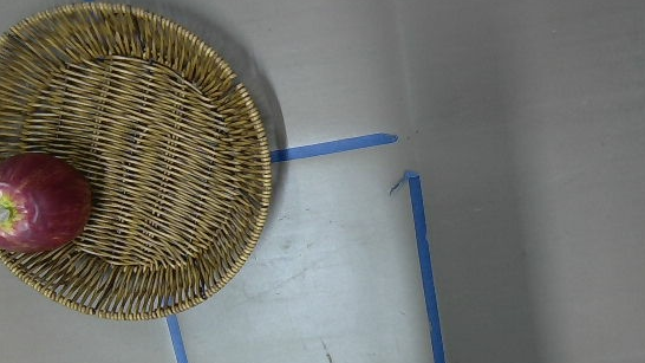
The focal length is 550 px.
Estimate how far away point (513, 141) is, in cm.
46.8
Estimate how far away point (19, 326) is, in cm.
51.8
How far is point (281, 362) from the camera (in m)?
0.524
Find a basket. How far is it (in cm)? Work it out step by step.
Location: (104, 86)
Edges: (125, 6), (125, 318)
Apparent span = 318 - 6 = 312 px
Real span: about 25.4 cm
Distance = focal length * real span / apparent span = 550 * 25.4 / 312 = 44.8 cm
